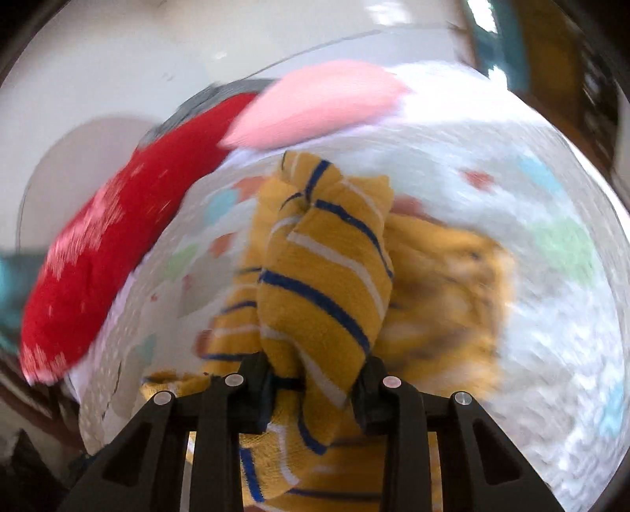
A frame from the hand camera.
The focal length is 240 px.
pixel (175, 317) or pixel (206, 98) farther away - pixel (206, 98)
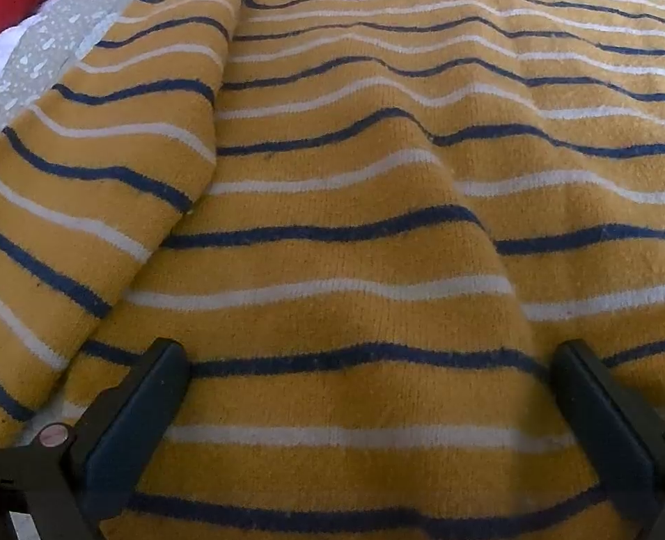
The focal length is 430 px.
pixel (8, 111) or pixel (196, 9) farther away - pixel (8, 111)
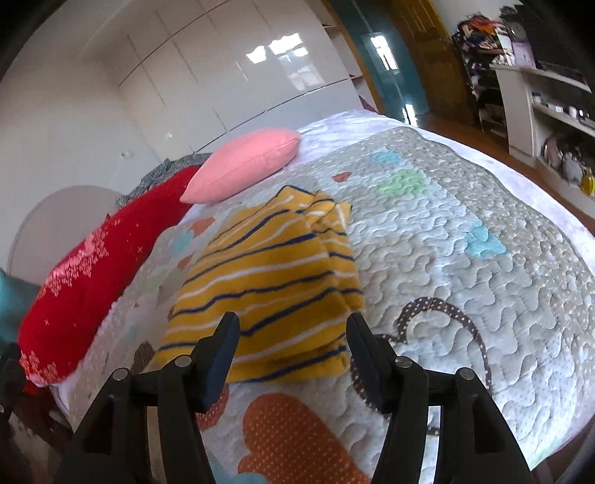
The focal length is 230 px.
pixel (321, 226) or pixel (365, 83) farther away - pixel (365, 83)
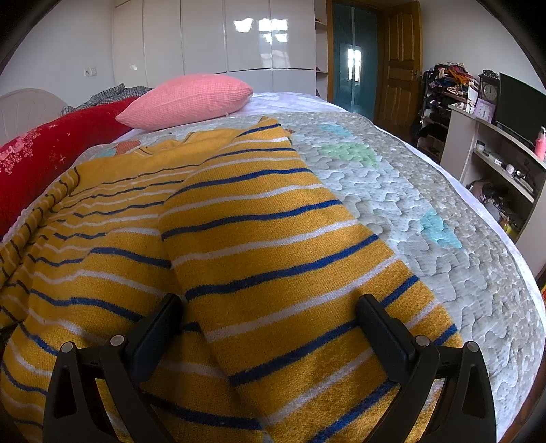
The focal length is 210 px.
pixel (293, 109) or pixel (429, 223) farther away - pixel (293, 109)
